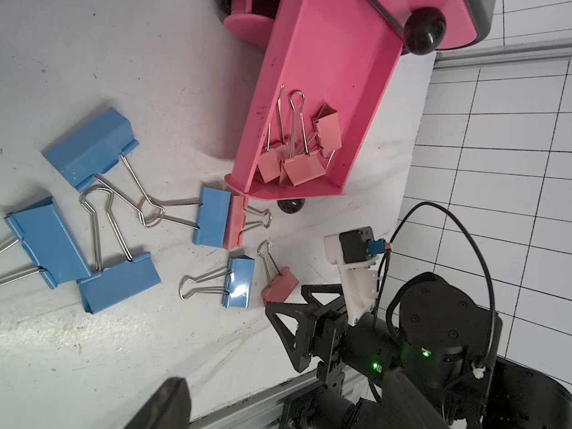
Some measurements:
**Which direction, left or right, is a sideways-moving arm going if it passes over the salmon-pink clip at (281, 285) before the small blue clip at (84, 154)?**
left

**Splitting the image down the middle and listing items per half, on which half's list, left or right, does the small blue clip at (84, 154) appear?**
left

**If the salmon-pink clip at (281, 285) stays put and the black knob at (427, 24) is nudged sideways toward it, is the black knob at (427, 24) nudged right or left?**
left

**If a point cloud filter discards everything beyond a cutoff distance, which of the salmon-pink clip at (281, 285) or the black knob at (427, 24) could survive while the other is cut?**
the black knob

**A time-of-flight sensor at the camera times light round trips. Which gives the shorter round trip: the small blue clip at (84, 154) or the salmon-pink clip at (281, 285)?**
the small blue clip

